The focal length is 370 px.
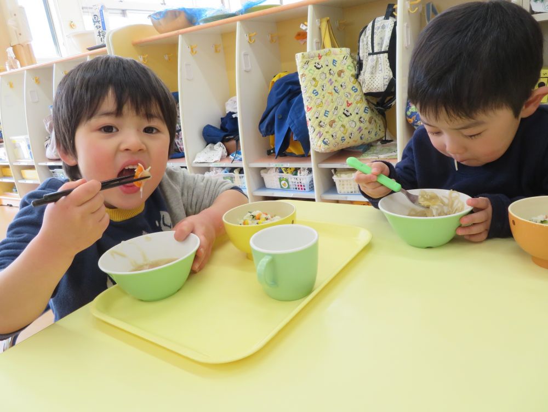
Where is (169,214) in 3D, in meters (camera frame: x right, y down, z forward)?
(-0.28, 0.02, 1.01)

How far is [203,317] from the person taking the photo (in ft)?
1.82

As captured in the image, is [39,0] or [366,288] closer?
[366,288]

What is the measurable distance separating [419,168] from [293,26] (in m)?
1.95

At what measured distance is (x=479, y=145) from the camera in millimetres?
755

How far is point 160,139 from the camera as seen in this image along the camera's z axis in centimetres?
85

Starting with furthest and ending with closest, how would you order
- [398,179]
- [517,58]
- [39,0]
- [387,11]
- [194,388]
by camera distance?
[39,0] → [387,11] → [398,179] → [517,58] → [194,388]

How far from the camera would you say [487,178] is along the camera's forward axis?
0.86 metres

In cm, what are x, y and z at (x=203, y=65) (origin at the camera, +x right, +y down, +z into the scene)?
(-52, -103, 276)

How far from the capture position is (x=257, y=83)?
2482mm

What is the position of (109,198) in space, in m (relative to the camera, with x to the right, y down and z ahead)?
(-0.37, -0.02, 0.83)

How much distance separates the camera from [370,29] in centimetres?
195

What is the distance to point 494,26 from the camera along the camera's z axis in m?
0.67

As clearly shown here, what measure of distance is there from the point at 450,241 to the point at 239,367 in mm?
475

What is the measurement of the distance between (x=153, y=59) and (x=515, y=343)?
310cm

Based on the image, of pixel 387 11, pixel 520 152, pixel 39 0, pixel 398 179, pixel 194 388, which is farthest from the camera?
pixel 39 0

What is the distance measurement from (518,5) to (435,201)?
1.34 ft

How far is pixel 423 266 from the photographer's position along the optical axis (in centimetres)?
62

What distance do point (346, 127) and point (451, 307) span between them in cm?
164

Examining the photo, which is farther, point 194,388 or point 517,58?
point 517,58

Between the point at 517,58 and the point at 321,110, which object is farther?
the point at 321,110

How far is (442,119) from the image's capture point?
0.73 m

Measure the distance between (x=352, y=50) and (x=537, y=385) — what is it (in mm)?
2377
